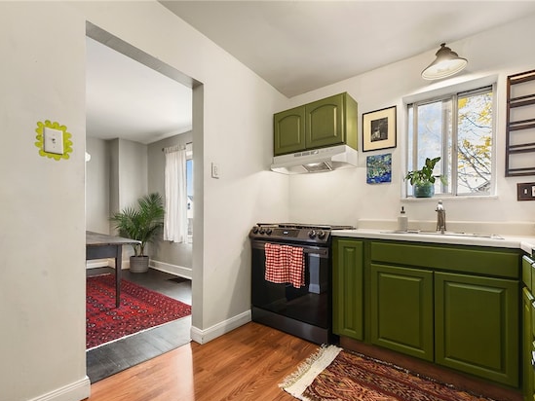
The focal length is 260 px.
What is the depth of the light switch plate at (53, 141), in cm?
133.8
